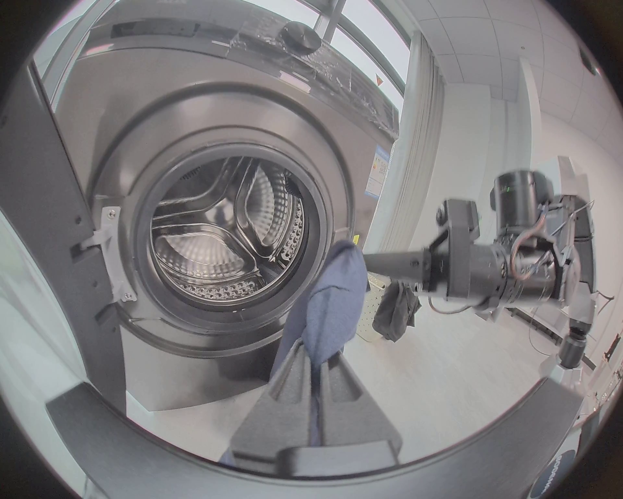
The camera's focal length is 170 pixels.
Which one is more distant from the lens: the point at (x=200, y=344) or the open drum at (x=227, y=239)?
the open drum at (x=227, y=239)
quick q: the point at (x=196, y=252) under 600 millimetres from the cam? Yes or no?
yes
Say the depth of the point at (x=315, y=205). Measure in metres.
0.285 metres
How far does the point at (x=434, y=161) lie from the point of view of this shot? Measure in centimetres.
186.0 centimetres
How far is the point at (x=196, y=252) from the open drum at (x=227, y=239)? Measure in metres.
0.103 metres
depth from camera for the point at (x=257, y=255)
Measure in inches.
23.1 inches
